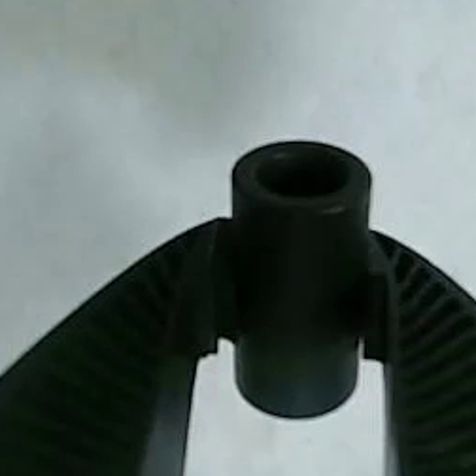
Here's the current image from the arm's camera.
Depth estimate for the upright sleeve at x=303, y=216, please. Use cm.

11.1cm

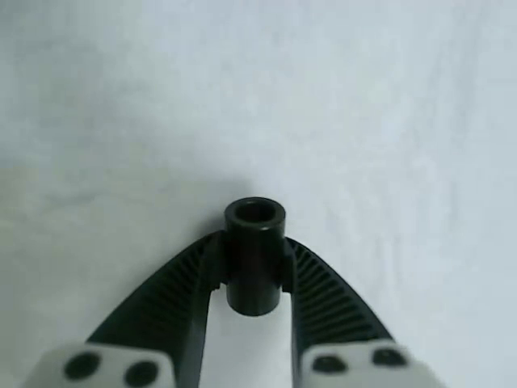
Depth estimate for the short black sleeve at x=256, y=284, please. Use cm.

11.7cm

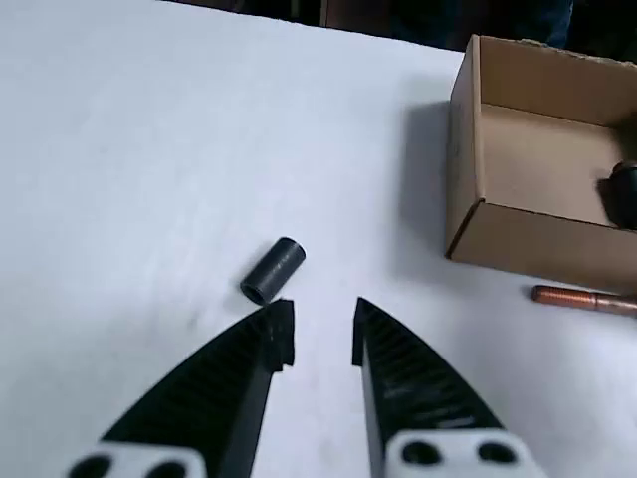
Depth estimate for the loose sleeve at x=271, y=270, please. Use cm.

22.4cm

